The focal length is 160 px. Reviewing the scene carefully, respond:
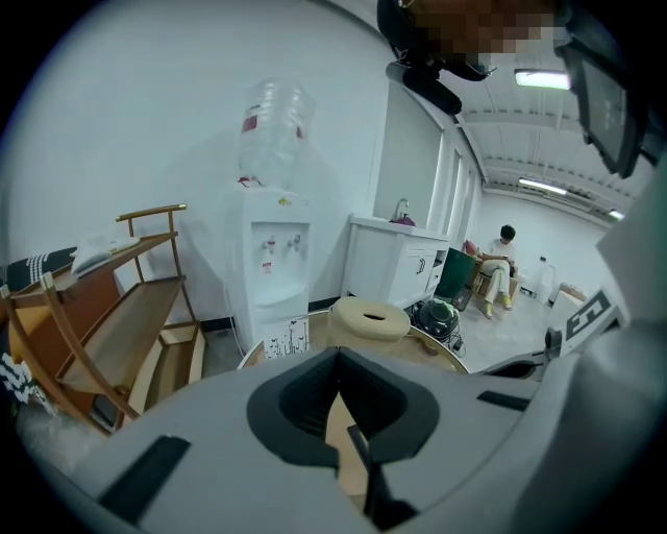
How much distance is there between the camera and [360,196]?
1192 mm

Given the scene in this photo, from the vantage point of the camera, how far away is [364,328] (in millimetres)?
360

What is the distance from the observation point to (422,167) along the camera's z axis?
66.33 inches

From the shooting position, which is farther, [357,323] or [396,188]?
[396,188]

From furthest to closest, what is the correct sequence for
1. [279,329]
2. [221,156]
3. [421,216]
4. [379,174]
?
[421,216] > [379,174] > [221,156] > [279,329]

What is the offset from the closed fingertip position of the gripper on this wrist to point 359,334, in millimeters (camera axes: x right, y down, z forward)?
(48, 106, 255)

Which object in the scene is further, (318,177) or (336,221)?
(336,221)

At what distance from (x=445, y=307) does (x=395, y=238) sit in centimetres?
75.3

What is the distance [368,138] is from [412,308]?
153.3 cm

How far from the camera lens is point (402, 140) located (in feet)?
4.328

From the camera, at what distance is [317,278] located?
4.004ft

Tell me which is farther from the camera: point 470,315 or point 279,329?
point 470,315

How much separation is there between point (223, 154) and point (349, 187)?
2.794 ft

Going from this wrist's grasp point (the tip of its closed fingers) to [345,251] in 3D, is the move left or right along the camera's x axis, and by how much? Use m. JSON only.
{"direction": "right", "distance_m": 0.071}

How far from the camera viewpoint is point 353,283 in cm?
128.4

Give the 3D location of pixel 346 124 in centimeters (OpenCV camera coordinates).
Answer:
(7.7, -104.7, 90.7)

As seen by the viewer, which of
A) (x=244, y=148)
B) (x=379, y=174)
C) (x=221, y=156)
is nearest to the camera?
(x=244, y=148)

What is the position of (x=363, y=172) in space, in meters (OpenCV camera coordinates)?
(0.216, -0.765, 1.129)

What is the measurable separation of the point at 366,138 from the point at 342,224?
74.2 cm

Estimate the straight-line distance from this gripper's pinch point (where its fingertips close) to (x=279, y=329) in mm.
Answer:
212

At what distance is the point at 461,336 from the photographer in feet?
3.844

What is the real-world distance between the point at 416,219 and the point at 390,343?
201.6 cm

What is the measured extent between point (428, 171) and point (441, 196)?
0.504m

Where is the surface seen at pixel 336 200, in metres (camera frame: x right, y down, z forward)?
(0.001, -0.494, 1.089)

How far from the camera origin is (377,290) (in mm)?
1075

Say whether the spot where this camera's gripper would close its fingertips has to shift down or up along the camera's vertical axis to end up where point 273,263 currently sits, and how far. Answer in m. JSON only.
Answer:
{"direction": "up", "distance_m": 0.075}

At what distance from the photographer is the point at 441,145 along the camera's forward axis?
1850 mm
